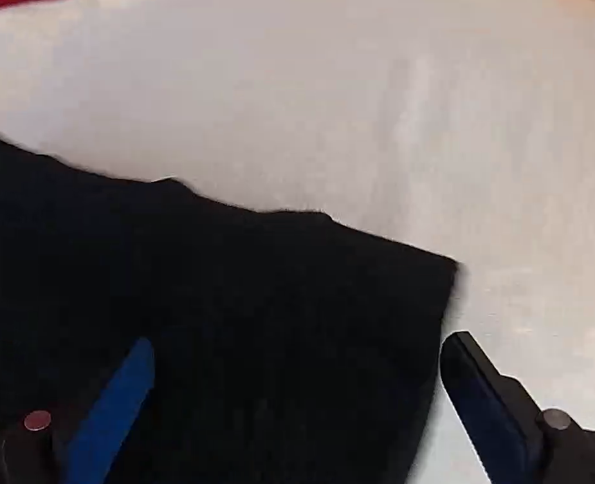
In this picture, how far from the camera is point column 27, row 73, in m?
0.296 m.
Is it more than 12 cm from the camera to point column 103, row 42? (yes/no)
yes
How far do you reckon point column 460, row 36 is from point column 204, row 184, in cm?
The distance is about 18.8 cm.
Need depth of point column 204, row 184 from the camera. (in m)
Around 0.222 m.
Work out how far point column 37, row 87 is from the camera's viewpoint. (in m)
It's roughly 0.287 m from the lens.
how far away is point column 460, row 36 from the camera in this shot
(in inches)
Its depth is about 8.5 in.
